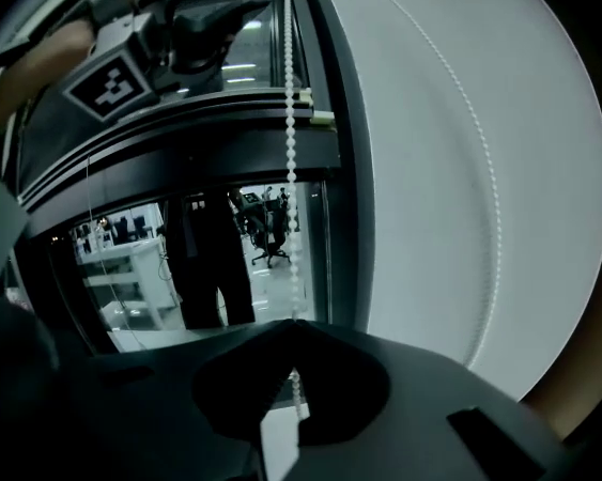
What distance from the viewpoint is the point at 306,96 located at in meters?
0.196

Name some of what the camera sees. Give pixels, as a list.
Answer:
- dark band (185, 154)

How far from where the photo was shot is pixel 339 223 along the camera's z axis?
29.2 cm

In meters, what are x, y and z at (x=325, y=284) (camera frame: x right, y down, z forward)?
(0.062, 0.112, 0.397)

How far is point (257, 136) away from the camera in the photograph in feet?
0.674

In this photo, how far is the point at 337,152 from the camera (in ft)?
0.780

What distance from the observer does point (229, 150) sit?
20.0 cm

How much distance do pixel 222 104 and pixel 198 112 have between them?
37 mm

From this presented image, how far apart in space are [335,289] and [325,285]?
0.054 m

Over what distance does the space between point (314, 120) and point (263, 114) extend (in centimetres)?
7.7

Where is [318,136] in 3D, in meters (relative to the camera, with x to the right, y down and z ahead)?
(0.028, -0.162, 0.226)

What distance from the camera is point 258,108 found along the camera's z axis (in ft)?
0.607

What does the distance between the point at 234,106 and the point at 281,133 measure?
0.078 m

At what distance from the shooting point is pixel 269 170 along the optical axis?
8.73 inches

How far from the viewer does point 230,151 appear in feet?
0.659
